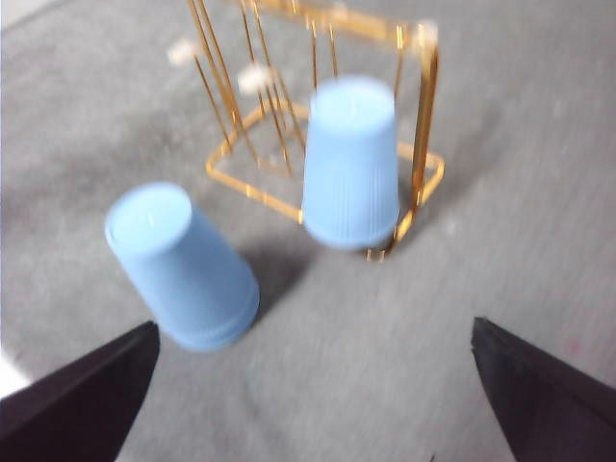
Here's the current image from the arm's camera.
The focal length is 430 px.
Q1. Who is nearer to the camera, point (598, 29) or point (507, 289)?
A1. point (507, 289)

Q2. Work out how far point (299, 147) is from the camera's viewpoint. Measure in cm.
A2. 47.4 cm

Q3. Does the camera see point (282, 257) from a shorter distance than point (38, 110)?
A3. yes

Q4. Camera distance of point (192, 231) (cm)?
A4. 26.8 cm

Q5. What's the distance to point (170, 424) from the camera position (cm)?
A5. 32.6 cm

